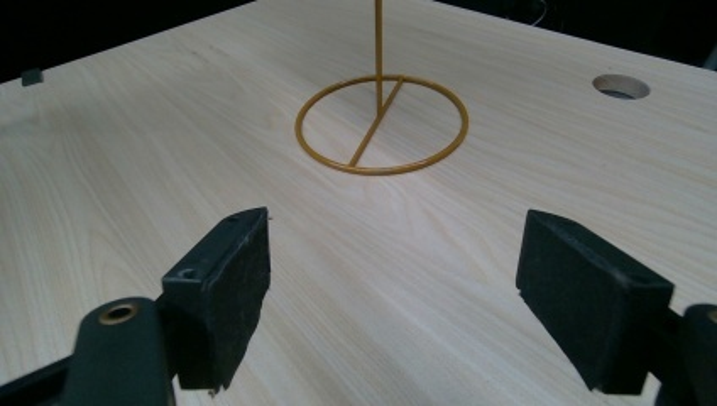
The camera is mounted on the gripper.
In this image, the depth of point column 496, row 102 is roughly 34.1 cm.
The photo places point column 198, row 281 at a depth of 6.5 cm.
Looking through the camera, point column 202, row 349 is about 6.7 cm away.
Point column 496, row 102 lies at a distance from point column 198, row 281 of about 33.5 cm.
Point column 115, row 151 has a depth from the camera of 34.2 cm.
Point column 103, row 244 appears at a camera distance of 26.2 cm.
Relative to the camera, point column 411, row 119 is deeper than point column 139, row 290 by 10.1 cm.
